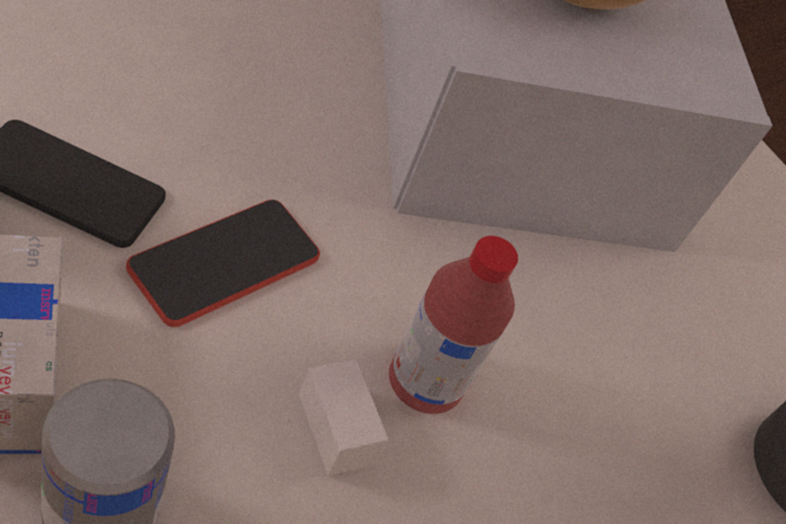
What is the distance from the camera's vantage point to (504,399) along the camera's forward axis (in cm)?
82.1

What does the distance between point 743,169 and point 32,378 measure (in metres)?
0.740

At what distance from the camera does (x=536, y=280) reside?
0.905m

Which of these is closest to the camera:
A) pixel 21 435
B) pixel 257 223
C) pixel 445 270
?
pixel 21 435

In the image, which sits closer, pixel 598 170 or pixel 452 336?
pixel 452 336

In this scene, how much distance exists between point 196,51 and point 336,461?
1.423 feet

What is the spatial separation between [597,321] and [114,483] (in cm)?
46.1

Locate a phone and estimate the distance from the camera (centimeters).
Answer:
(221, 262), 81.9 centimeters

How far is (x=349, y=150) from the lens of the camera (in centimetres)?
94.1

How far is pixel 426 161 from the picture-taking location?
0.859 metres

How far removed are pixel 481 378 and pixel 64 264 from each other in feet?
1.088

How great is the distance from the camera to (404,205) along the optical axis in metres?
0.902

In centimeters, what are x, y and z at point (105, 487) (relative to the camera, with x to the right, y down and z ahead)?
(-15.9, 12.5, 58.0)

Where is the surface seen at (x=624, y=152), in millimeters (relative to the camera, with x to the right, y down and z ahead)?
(190, -90, 861)

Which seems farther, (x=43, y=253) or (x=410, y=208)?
(x=410, y=208)

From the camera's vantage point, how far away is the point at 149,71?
934 mm

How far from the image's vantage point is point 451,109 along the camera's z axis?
0.813 m

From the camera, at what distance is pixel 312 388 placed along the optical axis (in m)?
0.745
